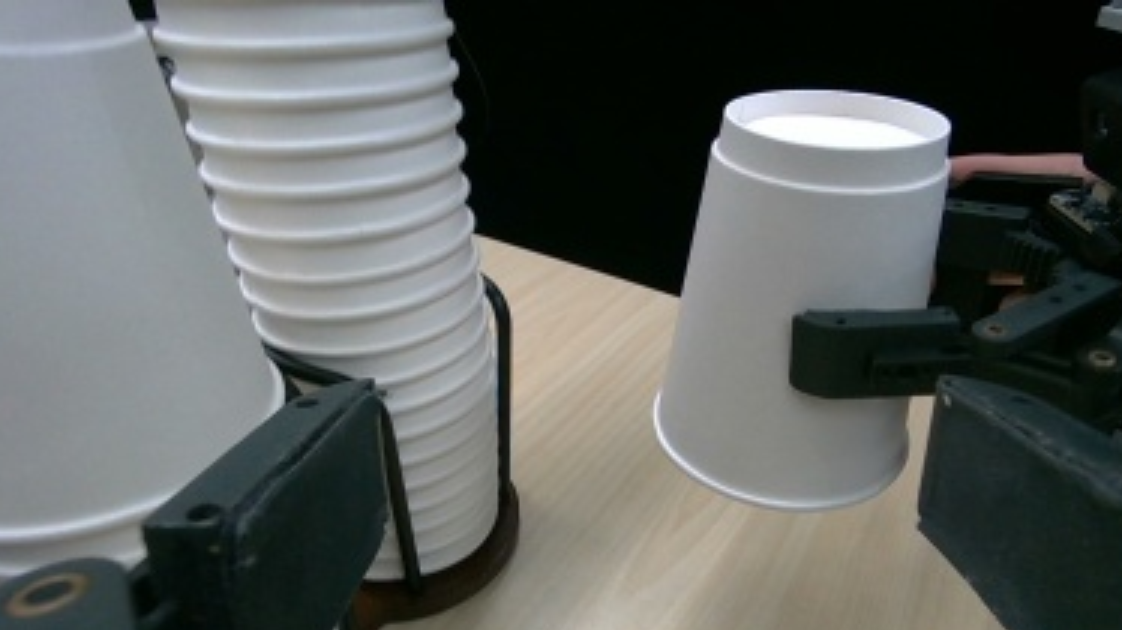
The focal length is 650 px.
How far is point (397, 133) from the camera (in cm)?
19.5
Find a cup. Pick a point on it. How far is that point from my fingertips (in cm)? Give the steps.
Where the fingertips would meet: at (662, 397), depth: about 11.2 cm
Cup: at (826, 178), depth: about 16.2 cm
Forward = object depth - fingertip depth = 16.2 - 11.2 = 5.0 cm
Right of the fingertips: about 4.6 cm
Down from the fingertips: about -5.2 cm
Distance = sqrt(forward^2 + right^2 + down^2) = sqrt(5.0^2 + 4.6^2 + (-5.2)^2) = 8.6 cm
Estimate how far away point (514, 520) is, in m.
0.320
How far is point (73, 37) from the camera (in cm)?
11.9
